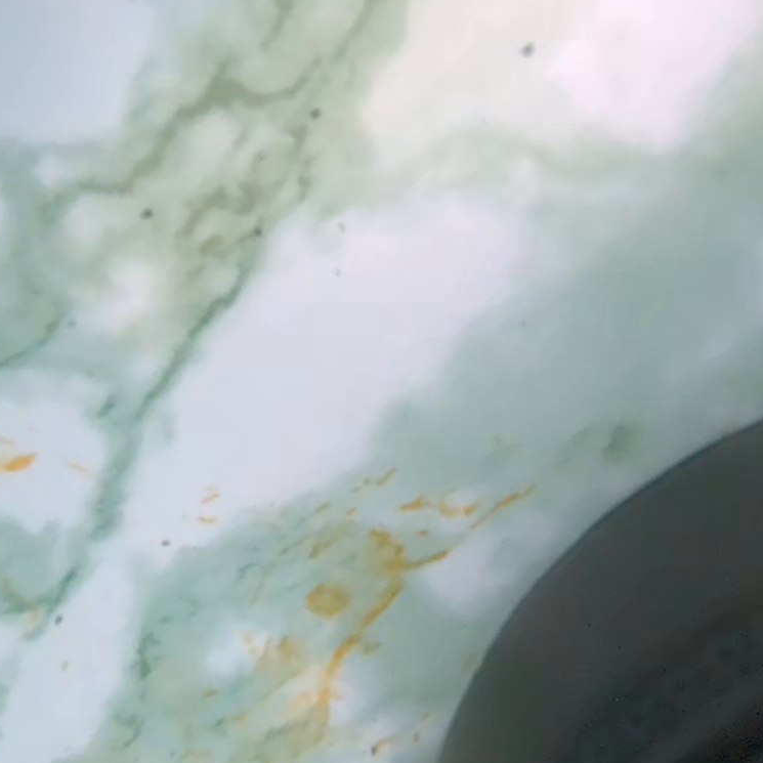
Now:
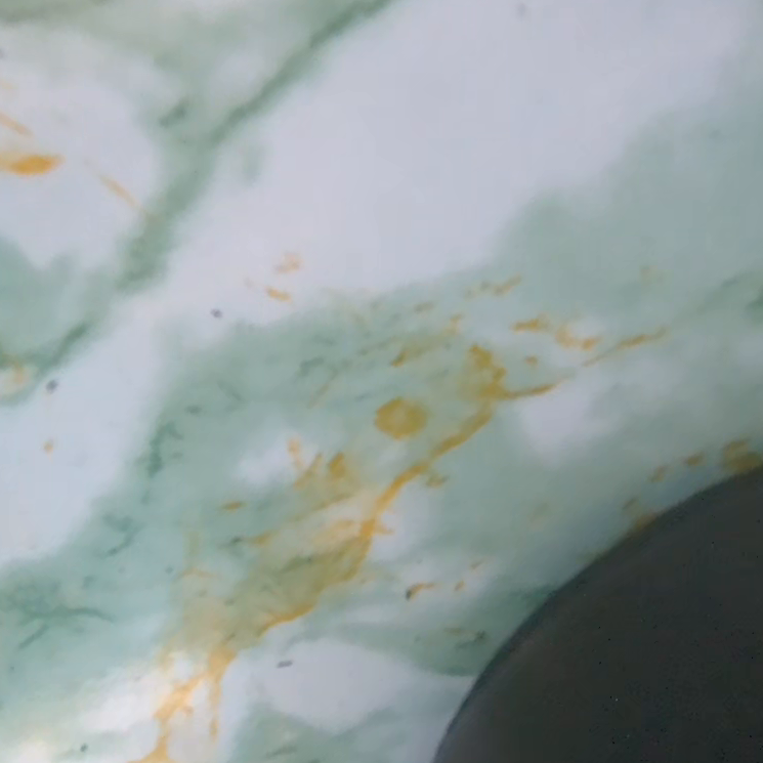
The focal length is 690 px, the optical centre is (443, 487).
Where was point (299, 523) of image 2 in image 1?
[267, 699]
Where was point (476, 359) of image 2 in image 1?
[377, 541]
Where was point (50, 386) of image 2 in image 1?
[57, 620]
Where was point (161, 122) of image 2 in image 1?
[98, 414]
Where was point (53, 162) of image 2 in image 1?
[31, 458]
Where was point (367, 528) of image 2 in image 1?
[323, 697]
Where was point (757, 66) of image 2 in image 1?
[542, 264]
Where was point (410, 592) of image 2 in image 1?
[374, 748]
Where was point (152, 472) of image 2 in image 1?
[143, 675]
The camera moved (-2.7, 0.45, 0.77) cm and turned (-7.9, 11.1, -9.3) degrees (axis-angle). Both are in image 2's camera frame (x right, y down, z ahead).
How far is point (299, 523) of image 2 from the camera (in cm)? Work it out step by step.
Same point in image 1: (267, 699)
Lens distortion: small, but non-square pixels can throw off triangulation
Depth ≈ 7.9 cm
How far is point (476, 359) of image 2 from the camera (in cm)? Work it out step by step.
Same point in image 1: (377, 541)
Lens distortion: small, but non-square pixels can throw off triangulation
Depth ≈ 7.2 cm
